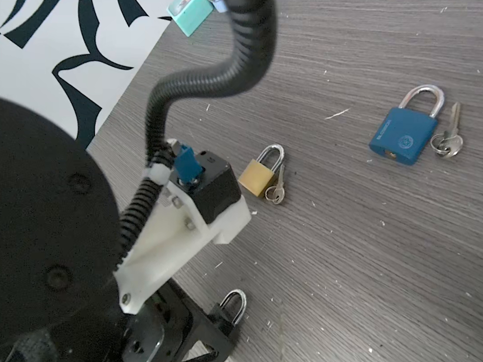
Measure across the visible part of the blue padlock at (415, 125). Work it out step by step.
Real span ≈ 3.7 cm
Edges: (391, 110), (431, 135)
Apparent span = √((431 − 391)² + (135 − 110)²) = 47 px
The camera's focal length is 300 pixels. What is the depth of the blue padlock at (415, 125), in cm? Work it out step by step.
Distance = focal length × real span / apparent span = 300 × 3.7 / 47 = 23.6 cm
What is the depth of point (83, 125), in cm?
57.3
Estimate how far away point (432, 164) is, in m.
0.224
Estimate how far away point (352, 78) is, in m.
0.291
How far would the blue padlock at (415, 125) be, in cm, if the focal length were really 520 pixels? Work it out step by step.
Distance = focal length × real span / apparent span = 520 × 3.7 / 47 = 40.9 cm
